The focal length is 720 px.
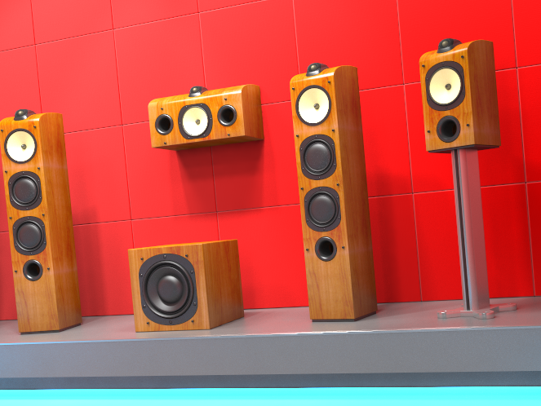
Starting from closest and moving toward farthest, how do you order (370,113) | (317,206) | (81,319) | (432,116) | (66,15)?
1. (432,116)
2. (317,206)
3. (370,113)
4. (81,319)
5. (66,15)

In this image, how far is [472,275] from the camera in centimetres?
270

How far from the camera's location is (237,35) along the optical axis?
362 cm

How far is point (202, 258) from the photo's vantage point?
9.88ft

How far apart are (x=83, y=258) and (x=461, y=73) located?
2300 millimetres

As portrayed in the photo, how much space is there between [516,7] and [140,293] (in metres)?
2.04

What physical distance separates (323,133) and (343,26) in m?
0.77

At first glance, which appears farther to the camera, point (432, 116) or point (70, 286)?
point (70, 286)

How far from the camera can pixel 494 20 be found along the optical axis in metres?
3.15

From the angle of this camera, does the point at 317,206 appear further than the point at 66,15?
No

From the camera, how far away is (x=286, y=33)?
3521 mm

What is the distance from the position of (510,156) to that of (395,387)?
115 centimetres

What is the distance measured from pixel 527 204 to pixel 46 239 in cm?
218

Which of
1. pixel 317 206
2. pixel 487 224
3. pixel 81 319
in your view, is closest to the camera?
pixel 317 206

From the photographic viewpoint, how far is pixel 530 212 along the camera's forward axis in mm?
3094

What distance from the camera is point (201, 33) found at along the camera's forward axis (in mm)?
3694

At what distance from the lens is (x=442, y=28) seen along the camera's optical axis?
10.6 ft

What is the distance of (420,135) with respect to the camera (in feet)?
10.7

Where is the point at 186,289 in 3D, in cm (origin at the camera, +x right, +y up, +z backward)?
(-35, -36, -304)

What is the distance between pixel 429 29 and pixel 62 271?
80.2 inches

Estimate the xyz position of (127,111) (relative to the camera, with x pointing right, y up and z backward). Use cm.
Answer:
(-74, 48, -386)

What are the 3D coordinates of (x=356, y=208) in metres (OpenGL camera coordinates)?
(0.35, -0.02, -2.94)

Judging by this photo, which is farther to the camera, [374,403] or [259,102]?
[259,102]
